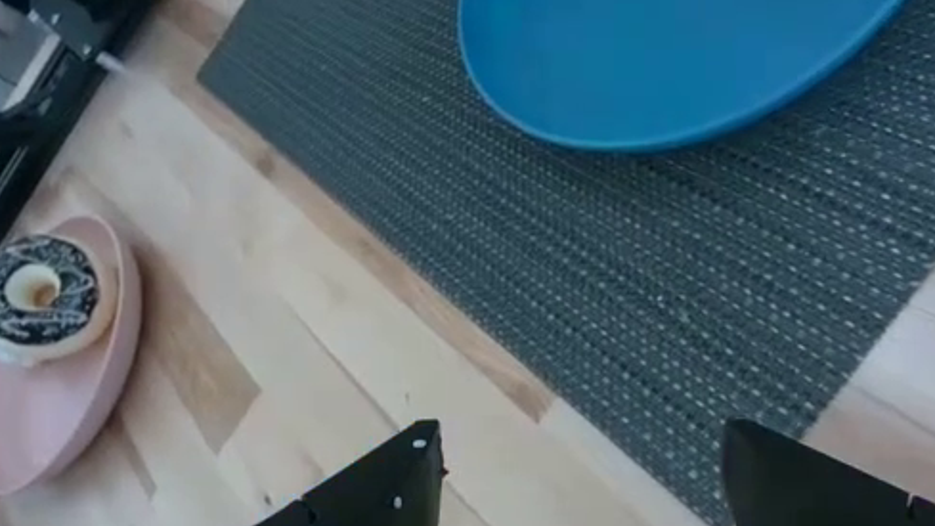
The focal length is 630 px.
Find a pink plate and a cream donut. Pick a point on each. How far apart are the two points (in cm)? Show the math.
Pink plate: at (35, 410), depth ≈ 43.5 cm
Cream donut: at (44, 287), depth ≈ 39.8 cm
Gap in the image plane ≈ 9.0 cm
Depth gap = 43.5 - 39.8 = 3.7 cm
Total distance = sqrt(gap in the image plane^2 + depth gap^2) = sqrt(9.0^2 + 3.7^2) = 9.7 cm
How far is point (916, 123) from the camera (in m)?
0.209
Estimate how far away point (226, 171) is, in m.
0.409
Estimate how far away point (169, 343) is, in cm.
38.8
